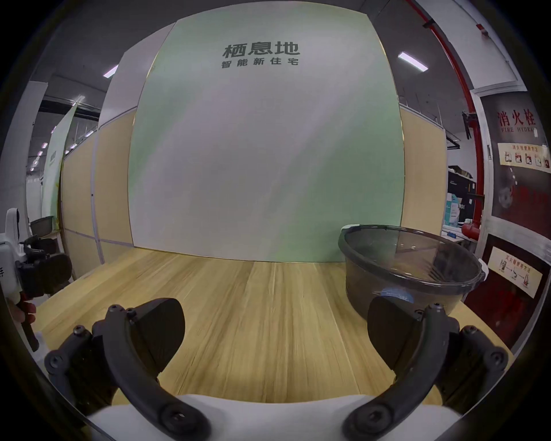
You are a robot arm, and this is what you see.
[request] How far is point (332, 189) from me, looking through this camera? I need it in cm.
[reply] Roughly 50.2 cm from the viewpoint.
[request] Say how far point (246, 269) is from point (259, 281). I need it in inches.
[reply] Just about 3.2 in.
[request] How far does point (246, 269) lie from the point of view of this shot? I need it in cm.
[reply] About 49.5 cm.
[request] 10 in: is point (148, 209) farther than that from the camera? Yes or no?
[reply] Yes.
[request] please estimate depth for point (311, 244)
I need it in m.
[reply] Somewhere near 0.538 m.
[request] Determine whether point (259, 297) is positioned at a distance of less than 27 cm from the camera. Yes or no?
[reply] No.
